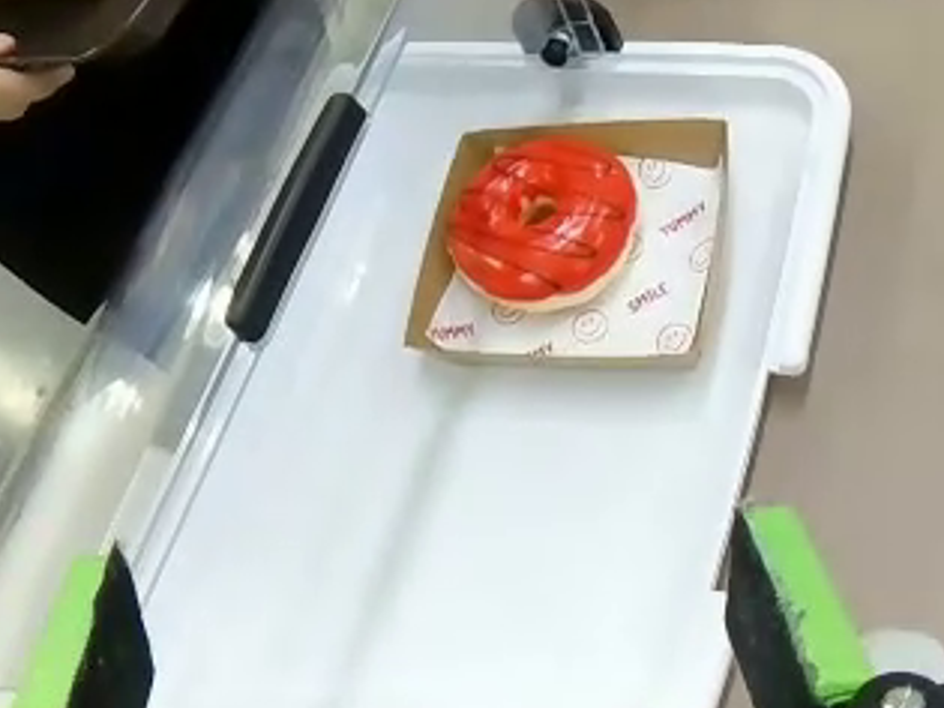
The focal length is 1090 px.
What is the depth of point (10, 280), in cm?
213.4
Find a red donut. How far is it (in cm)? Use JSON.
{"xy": [543, 220], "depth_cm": 51.9}
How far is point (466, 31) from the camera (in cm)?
66.1
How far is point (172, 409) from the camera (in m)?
0.341
